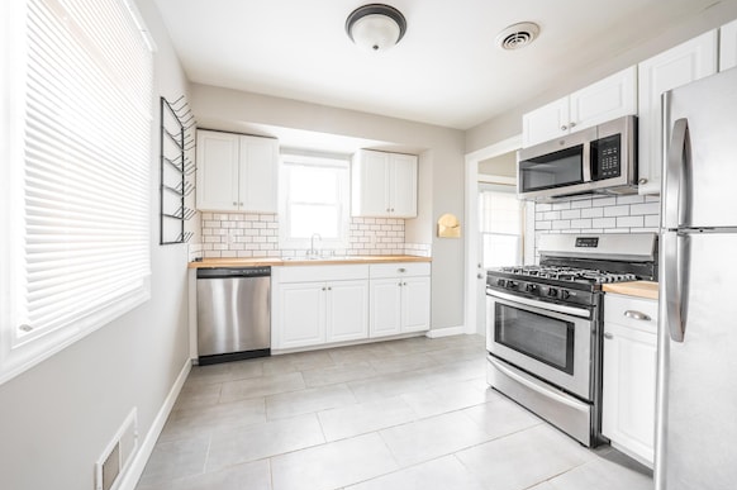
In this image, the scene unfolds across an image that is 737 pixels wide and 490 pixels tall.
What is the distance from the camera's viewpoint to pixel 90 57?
40.8 inches

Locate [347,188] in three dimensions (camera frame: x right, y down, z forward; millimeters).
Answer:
(-273, -739, 3823)

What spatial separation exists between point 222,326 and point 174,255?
3.02 feet

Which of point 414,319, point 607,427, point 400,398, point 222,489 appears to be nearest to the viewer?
point 222,489

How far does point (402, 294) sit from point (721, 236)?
8.35 feet

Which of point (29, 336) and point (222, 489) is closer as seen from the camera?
point (29, 336)

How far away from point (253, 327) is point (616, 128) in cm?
319

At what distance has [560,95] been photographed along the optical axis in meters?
2.63

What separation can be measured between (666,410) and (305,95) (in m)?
3.22

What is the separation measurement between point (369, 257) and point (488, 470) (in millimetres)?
2325

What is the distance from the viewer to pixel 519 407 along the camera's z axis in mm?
2172

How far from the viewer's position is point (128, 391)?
4.59 ft

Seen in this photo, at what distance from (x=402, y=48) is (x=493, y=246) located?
2.77m

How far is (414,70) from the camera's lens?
8.00 feet

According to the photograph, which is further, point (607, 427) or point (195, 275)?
point (195, 275)

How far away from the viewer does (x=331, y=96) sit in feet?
9.42

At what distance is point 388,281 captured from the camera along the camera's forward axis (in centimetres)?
338

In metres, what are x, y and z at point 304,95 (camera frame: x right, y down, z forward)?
(-0.62, -1.44, 2.84)

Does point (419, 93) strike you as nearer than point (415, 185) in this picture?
Yes

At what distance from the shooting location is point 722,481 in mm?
1172

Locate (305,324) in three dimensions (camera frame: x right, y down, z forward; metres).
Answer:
(-0.63, 0.79, 3.05)

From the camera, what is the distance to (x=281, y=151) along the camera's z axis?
3.51 meters

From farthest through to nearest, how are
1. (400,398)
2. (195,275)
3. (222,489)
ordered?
(195,275) > (400,398) > (222,489)
